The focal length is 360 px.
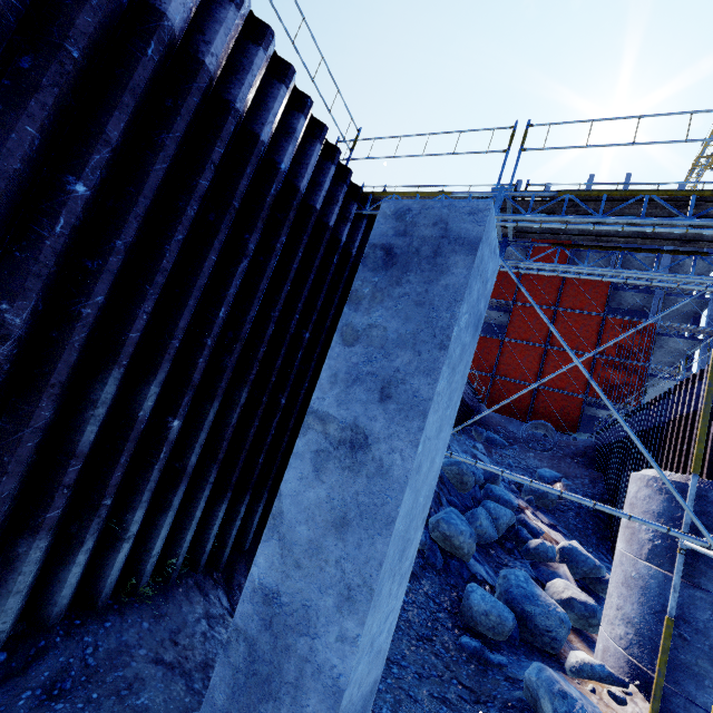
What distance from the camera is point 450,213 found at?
1828 millimetres

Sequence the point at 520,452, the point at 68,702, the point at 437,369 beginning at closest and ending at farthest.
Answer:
the point at 437,369, the point at 68,702, the point at 520,452

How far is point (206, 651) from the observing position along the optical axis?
4.46 metres

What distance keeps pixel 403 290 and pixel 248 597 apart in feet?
5.42

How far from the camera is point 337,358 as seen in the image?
1.86 m

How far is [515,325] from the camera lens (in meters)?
36.0

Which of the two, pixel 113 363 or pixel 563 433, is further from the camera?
pixel 563 433

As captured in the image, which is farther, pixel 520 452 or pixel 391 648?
pixel 520 452

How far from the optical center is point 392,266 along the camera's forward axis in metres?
1.88

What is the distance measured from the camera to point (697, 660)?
5164 millimetres

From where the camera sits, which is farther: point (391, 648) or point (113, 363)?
point (391, 648)

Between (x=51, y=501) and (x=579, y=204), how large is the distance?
7810 millimetres

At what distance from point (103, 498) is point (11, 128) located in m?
3.68

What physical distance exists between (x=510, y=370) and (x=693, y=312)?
18.4 m

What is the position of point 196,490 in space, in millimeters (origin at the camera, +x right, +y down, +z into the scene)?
(-2407, 2021, 5367)

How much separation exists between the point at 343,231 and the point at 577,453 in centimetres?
2354

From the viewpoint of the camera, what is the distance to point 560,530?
45.9 feet

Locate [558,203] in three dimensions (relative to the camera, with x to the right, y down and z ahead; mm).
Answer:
(3352, -2540, 5910)

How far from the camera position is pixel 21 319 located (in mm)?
3145

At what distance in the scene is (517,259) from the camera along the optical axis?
42.8m

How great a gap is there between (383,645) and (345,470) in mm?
952

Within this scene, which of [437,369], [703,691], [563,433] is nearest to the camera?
[437,369]

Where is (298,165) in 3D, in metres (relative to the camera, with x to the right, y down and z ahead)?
(-0.95, -3.09, 5.76)
